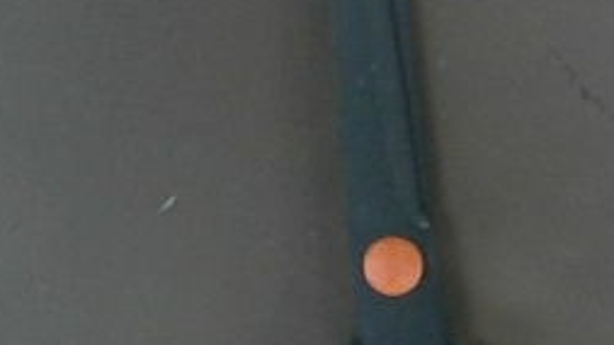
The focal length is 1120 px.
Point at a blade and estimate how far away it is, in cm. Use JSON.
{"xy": [404, 338], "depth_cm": 19.7}
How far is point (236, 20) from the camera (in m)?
0.195
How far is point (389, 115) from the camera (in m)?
0.191
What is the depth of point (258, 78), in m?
0.196
